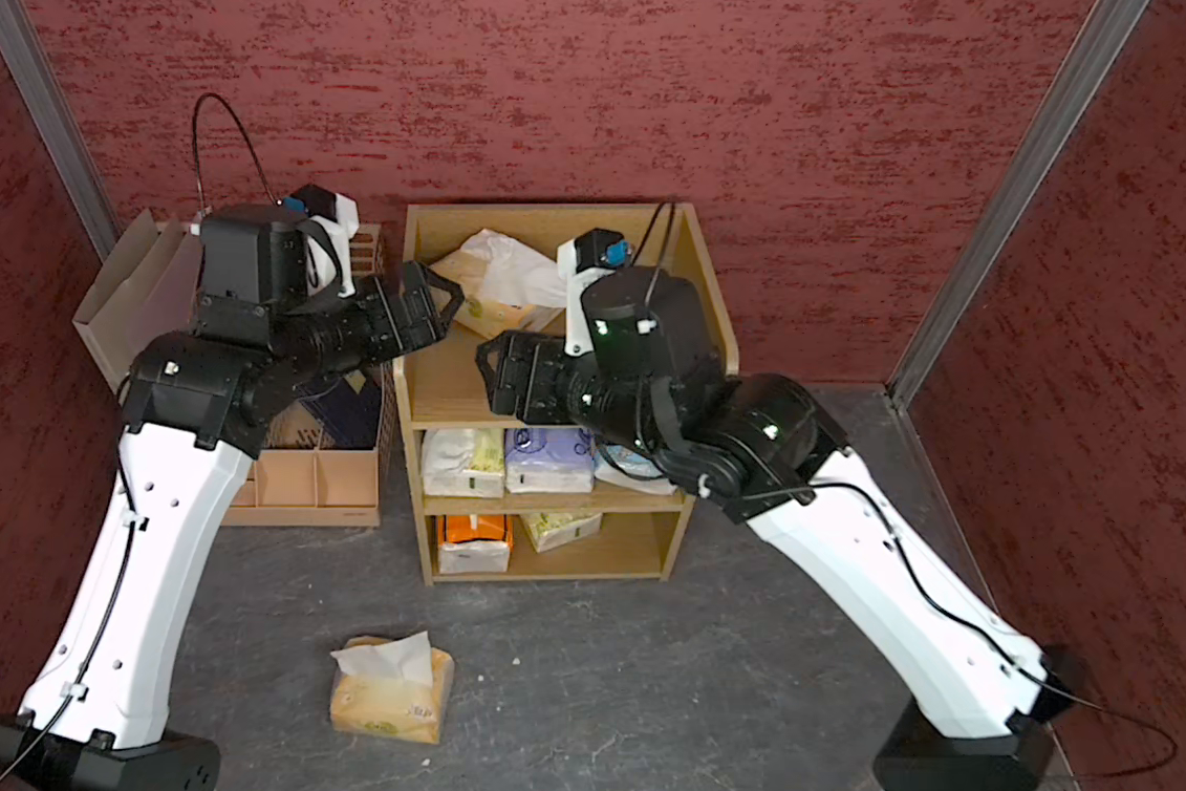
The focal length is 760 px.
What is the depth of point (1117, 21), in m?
0.824
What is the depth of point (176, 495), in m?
0.440
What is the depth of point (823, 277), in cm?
111.1
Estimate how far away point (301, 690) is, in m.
0.912
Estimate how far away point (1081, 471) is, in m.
0.894
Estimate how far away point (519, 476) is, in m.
0.862
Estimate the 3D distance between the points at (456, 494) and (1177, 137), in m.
0.829
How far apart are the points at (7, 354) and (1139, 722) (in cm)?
130.1
